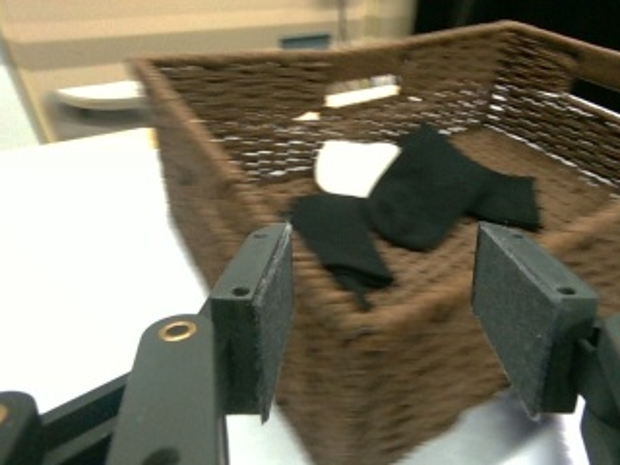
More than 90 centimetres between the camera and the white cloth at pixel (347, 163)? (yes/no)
No
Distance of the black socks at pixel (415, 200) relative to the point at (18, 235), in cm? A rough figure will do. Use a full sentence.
In the real scene, the point at (18, 235) and the black socks at pixel (415, 200) are separated by 30 centimetres, point to point.
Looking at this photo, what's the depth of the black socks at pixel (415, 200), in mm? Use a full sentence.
Relative to the camera, the black socks at pixel (415, 200) sits at a depth of 335 millimetres.
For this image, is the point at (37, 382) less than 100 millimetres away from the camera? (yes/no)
No
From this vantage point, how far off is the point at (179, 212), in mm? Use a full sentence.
From where the picture was taken, the point at (179, 212) is about 294 millimetres away.
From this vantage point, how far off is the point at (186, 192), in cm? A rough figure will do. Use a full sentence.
From the viewpoint of this photo, the point at (186, 192) is 25 centimetres away.
